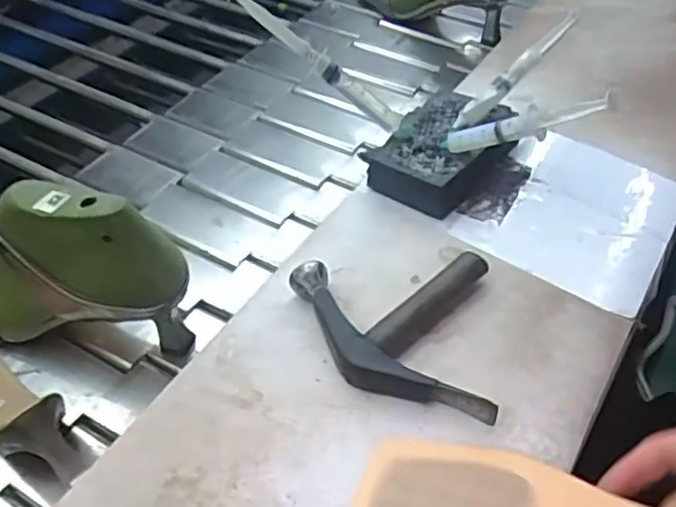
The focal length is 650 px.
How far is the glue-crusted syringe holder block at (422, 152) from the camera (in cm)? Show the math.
Edge pixels: (467, 98), (376, 192)
Real size ≈ 11.3 cm
Size in the image = √((467 − 376)² + (192 − 98)²) = 131 px
Depth = focal length × real size / size in the image = 650 × 11.3 / 131 = 56.1 cm
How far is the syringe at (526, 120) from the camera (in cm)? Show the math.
Edge pixels: (442, 146), (612, 102)
Real size ≈ 13.1 cm
Size in the image = √((612 − 442)² + (146 − 102)²) = 176 px
Depth = focal length × real size / size in the image = 650 × 13.1 / 176 = 48.4 cm
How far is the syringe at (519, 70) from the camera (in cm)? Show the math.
Edge pixels: (455, 130), (572, 14)
Real size ≈ 14.0 cm
Size in the image = √((572 − 455)² + (130 − 14)²) = 165 px
Depth = focal length × real size / size in the image = 650 × 14.0 / 165 = 55.2 cm
